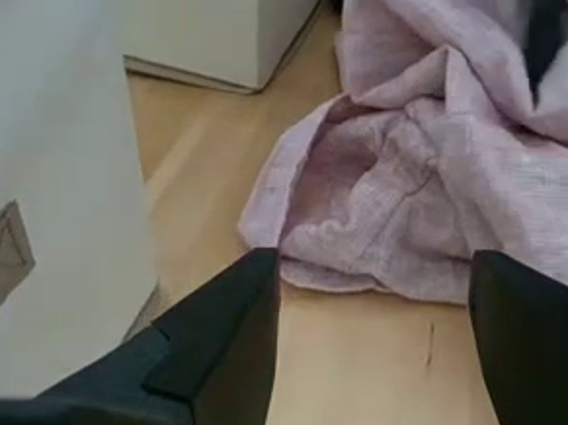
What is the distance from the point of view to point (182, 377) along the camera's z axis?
6.5 cm

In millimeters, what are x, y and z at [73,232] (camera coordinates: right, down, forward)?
(-72, 7, 219)

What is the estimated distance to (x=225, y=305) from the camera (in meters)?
0.082

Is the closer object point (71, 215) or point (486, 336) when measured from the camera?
point (486, 336)

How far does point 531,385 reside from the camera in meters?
0.081

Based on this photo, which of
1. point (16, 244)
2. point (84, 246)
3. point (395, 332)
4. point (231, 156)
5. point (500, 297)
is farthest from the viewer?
point (231, 156)

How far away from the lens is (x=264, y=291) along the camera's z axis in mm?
90

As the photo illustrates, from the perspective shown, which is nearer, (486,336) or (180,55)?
(486,336)

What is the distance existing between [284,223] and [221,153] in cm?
9.8

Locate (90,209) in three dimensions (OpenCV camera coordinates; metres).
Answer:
(-0.069, -0.001, 0.228)

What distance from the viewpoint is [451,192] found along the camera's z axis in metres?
0.247

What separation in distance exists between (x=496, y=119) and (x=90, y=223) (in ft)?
0.535

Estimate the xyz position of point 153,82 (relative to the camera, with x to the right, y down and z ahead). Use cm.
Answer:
(-9.2, -9.2, 44.4)

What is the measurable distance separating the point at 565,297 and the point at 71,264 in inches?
7.01

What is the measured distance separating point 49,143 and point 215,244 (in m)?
0.144

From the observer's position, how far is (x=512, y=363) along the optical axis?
0.087 m

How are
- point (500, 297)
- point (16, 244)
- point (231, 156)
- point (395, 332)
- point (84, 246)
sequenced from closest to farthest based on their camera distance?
1. point (500, 297)
2. point (16, 244)
3. point (84, 246)
4. point (395, 332)
5. point (231, 156)

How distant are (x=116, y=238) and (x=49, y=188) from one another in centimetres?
5.6

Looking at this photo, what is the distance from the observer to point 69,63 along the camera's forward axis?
0.192 m

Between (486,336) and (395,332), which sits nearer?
(486,336)

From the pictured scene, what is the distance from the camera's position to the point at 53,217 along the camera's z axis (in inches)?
8.12

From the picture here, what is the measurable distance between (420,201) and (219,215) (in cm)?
11.4

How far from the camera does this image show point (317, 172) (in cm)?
32.1
